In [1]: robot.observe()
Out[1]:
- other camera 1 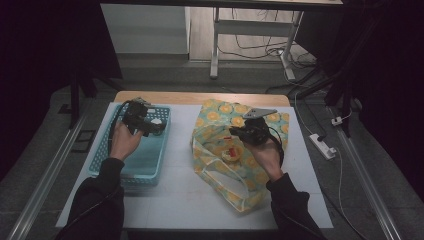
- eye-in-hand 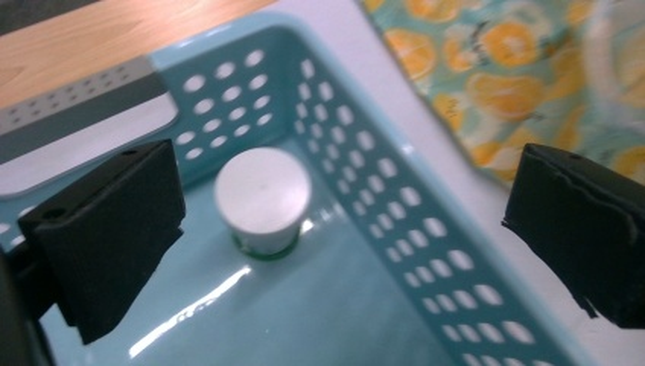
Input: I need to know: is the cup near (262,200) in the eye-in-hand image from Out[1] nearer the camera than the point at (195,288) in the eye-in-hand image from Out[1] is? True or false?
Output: true
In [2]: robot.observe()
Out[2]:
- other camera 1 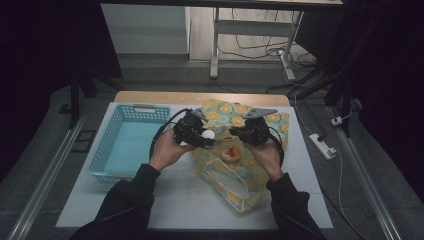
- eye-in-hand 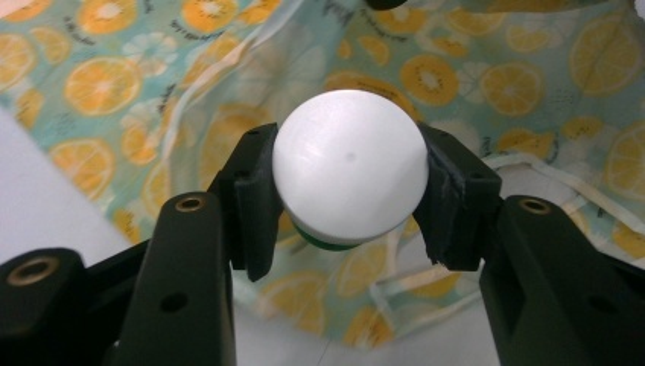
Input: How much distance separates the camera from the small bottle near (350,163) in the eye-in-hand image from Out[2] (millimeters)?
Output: 77 millimeters
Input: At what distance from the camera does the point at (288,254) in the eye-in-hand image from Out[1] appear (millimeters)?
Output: 184 millimeters
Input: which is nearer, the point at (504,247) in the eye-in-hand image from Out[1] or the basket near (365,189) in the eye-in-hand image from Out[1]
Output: the basket near (365,189) in the eye-in-hand image from Out[1]
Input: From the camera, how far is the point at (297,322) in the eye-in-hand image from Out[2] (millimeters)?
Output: 163 millimeters
